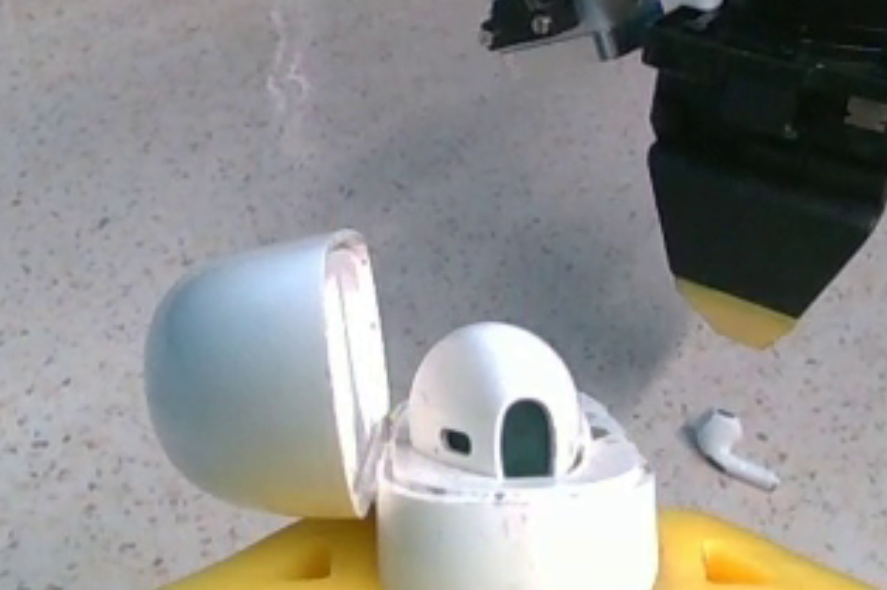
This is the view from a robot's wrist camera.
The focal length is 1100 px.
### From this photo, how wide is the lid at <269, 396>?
0.018 m

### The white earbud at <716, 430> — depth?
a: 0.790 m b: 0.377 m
b

